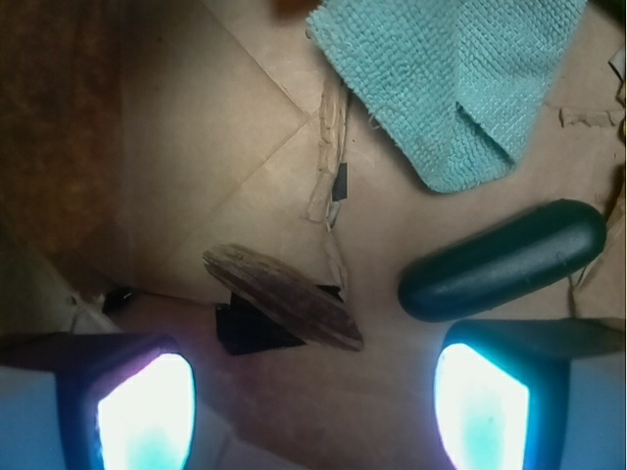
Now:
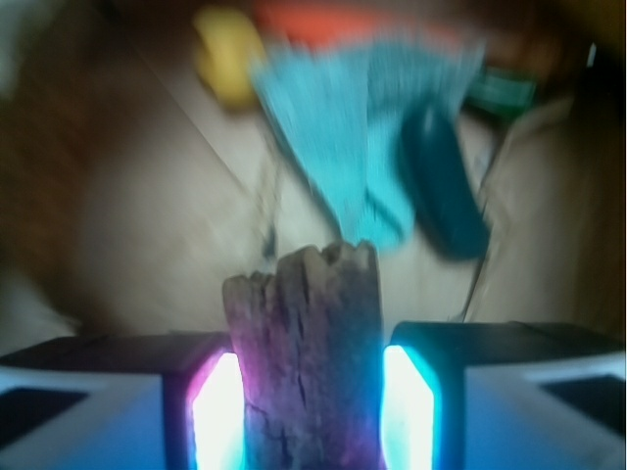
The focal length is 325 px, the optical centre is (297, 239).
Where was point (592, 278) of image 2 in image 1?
out of view
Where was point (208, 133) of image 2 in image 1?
[254, 51]
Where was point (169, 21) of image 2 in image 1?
out of view
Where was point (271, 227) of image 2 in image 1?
[342, 163]
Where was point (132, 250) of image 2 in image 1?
[189, 200]
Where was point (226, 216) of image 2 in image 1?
[287, 154]
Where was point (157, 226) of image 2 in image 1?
[211, 172]
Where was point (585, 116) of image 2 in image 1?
out of view
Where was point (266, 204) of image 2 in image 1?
[334, 134]
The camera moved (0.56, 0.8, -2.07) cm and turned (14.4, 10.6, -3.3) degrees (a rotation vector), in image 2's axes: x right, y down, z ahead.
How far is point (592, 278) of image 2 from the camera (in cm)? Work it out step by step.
Same point in image 1: out of view, so can't triangulate
Depth ≈ 14.1 cm
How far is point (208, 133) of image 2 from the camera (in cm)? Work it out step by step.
Same point in image 1: (254, 51)
Lens distortion: small
Corrected for the turn = (254, 51) rotated by (-14.4, -10.6, 3.3) degrees = (206, 140)
Parallax in y = 140 - 133 = 7 px, too small to triangulate
Depth ≈ 14.1 cm
